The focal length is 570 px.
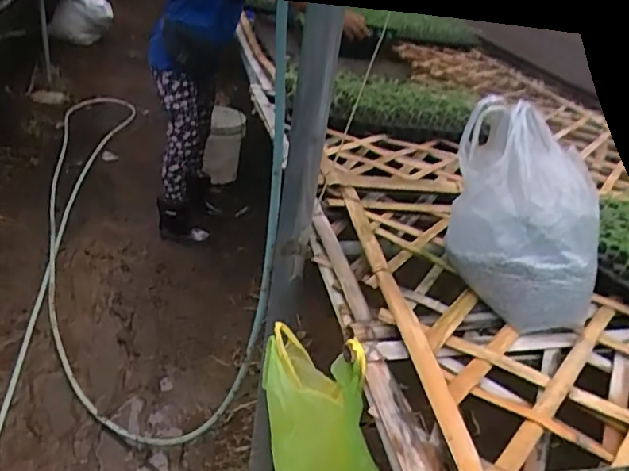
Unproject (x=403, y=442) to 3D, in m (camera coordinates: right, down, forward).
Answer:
(0.110, 0.254, 0.703)

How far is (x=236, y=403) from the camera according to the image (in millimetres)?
1989

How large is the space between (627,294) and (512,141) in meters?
0.43

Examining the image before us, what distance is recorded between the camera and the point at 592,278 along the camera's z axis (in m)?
0.92

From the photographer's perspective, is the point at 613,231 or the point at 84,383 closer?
the point at 613,231

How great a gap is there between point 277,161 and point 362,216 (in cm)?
20.8

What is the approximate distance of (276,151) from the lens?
118.4cm

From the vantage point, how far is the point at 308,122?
40.22 inches

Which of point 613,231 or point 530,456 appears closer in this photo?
point 530,456

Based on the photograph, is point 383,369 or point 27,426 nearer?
point 383,369

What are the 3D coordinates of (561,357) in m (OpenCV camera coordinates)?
(0.389, 0.192, 0.899)

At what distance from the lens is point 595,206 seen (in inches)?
36.73

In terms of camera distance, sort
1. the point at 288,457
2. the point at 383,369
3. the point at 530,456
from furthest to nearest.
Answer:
the point at 288,457, the point at 383,369, the point at 530,456

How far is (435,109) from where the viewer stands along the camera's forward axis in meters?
1.83

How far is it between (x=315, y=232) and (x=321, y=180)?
15.9 centimetres

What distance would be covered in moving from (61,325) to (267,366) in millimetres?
1621

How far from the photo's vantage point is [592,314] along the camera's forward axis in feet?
3.30

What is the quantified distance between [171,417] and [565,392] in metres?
1.49

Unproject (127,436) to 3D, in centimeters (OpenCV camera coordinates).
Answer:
(-59.9, 64.5, 183.0)

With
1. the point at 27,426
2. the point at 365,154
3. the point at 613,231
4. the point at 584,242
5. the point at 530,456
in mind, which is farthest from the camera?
the point at 27,426

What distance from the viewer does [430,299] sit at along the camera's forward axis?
1034 mm

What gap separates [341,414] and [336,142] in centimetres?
85.7

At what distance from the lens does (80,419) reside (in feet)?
6.28
